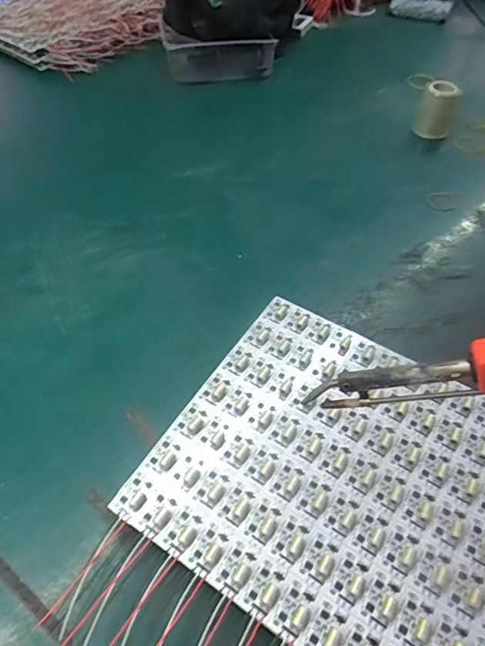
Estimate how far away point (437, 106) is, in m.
0.64
